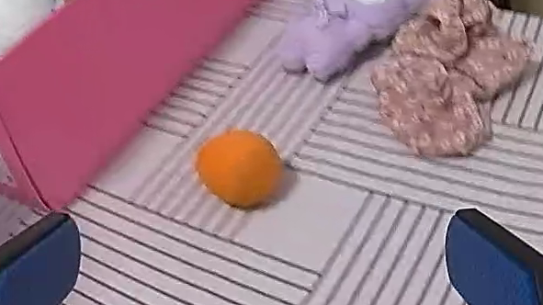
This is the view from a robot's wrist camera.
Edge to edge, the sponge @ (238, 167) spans 42 mm.
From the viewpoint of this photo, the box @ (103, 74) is 404 mm away.
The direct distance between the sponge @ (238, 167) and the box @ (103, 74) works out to 107 mm.
